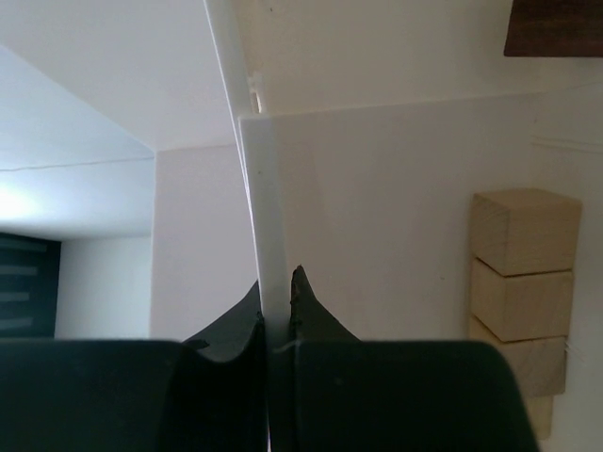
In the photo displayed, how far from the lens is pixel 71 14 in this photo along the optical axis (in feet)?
1.29

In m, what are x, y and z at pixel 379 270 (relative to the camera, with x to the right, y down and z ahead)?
(0.047, 0.025, 0.225)

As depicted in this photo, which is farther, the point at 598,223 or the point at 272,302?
the point at 598,223

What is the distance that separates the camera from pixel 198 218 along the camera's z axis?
0.80 meters

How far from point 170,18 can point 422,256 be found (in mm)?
373

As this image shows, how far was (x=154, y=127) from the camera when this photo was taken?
63.8 cm

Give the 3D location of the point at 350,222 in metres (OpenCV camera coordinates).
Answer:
(0.029, -0.004, 0.220)

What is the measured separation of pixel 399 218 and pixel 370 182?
0.03m

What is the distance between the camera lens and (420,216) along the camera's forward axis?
221 millimetres

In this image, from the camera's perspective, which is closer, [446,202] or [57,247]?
[446,202]

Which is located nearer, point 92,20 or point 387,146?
point 387,146

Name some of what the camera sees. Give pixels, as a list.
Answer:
- tray [267,207]
- wood blocks [523,264]

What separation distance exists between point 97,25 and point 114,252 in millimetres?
1000

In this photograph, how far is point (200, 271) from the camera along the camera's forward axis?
79.5cm

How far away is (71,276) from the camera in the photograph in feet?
4.34

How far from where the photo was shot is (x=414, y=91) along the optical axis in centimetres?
21.0

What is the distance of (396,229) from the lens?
222mm

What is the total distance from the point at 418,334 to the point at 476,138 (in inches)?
4.90
